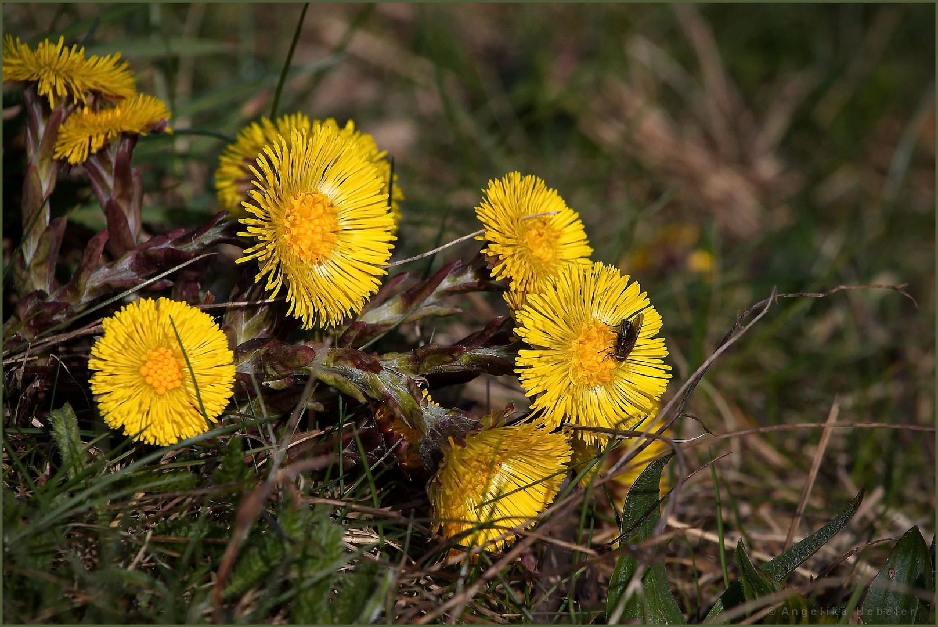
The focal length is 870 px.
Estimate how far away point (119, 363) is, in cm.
13.0
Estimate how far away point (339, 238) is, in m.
0.143
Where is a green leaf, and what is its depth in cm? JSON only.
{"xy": [68, 438], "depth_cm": 13.4}
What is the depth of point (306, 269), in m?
0.139
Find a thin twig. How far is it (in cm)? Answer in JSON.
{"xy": [462, 240], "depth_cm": 15.7}
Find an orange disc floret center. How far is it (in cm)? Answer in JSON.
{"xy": [310, 226], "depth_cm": 13.9}
